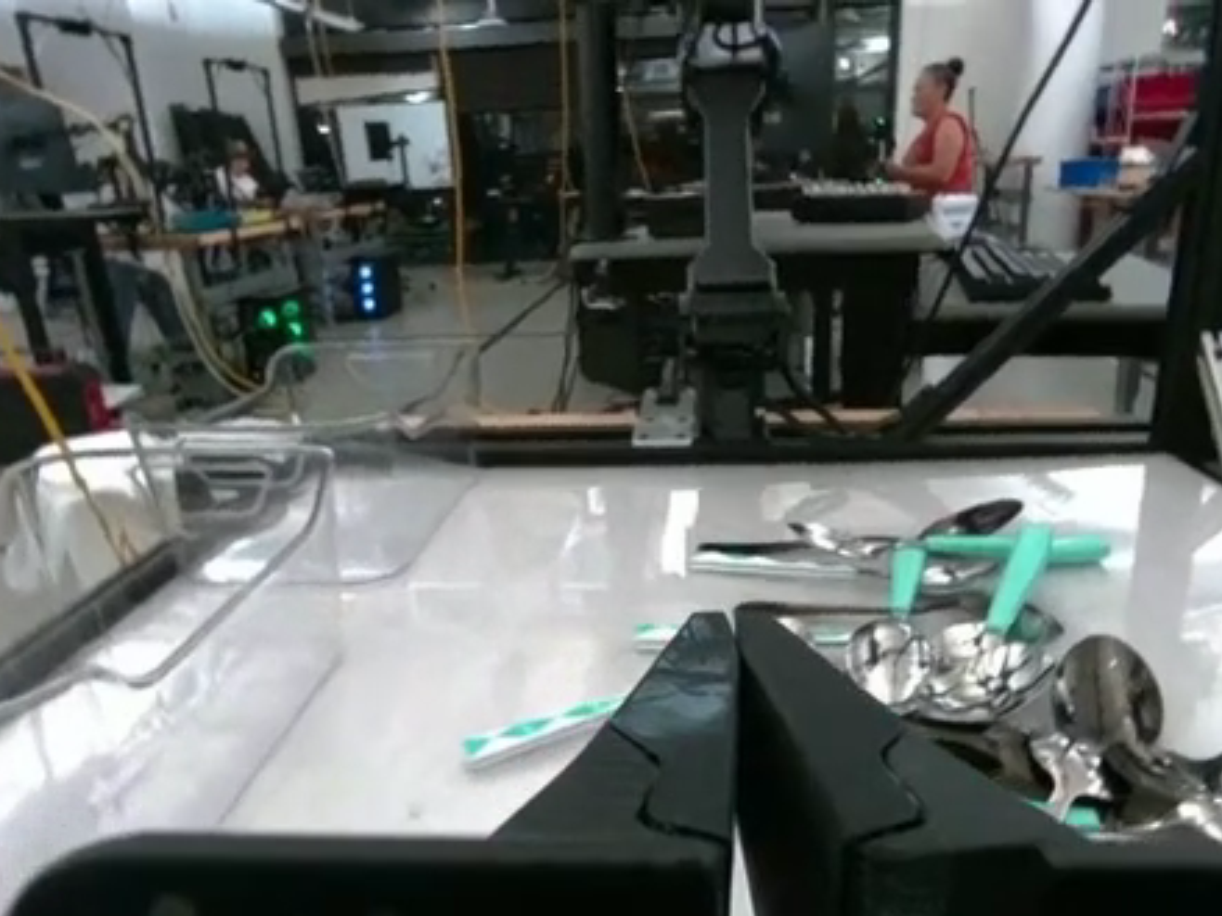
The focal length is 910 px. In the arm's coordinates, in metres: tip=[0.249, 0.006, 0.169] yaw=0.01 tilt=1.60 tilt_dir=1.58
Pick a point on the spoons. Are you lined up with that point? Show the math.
Spoons: pixel (995, 672)
Spot straight below the gripper: below the image
Error right in the image ≈ 0.154 m
Error up in the image ≈ 0.289 m
Image right, in the arm's axes = (cos(yaw), sin(yaw)) = (cos(0.01), sin(0.01)) = (1.000, 0.010)
Image up, in the arm's axes = (-sin(yaw), cos(yaw)) = (-0.010, 1.000)
Move = error right × image right + error up × image up = 0.154 × (1.000, 0.010) + 0.289 × (-0.010, 1.000) = (0.151, 0.291) m
Goal = tip + move = (0.249, 0.006) + (0.151, 0.291) = (0.400, 0.297) m
Distance to move = √(0.151² + 0.291²) = 0.328 m
Lined up (within 0.02 m)? 0.328 ≥ 0.02, so no
